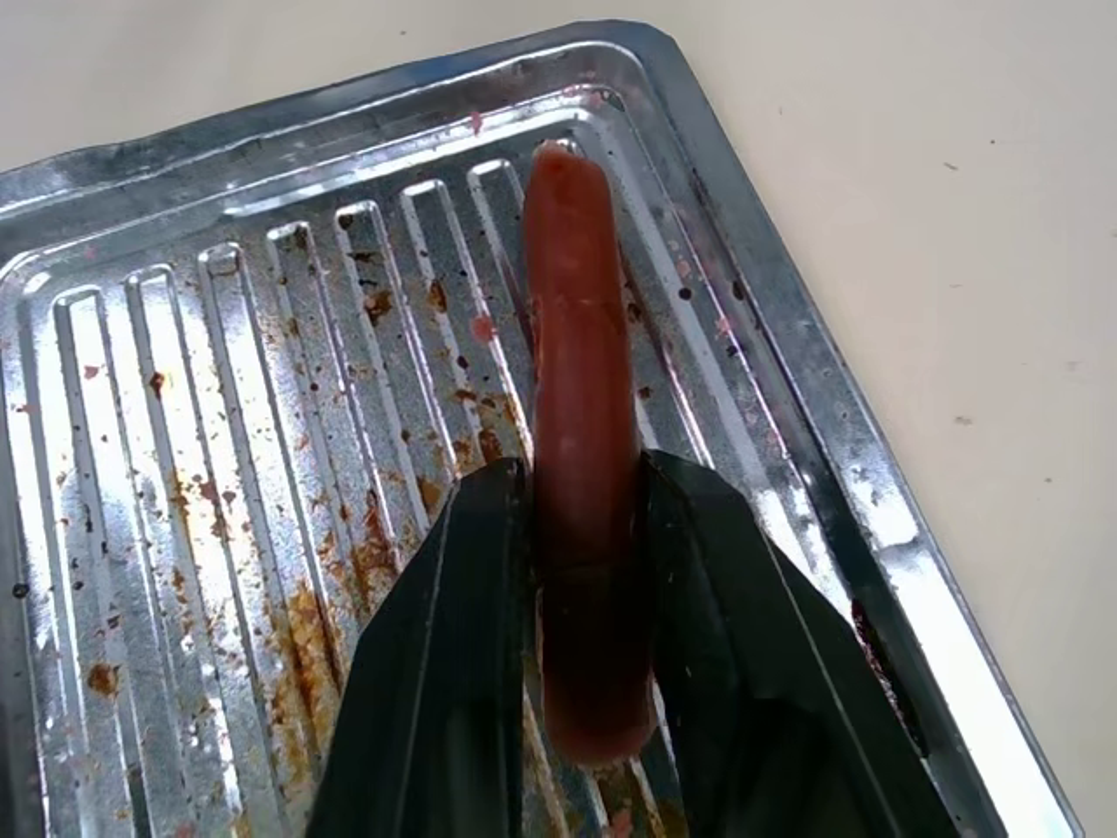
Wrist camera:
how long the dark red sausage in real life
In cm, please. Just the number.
9.1
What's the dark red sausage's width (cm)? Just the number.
1.4
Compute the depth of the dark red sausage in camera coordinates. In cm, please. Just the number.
9.9
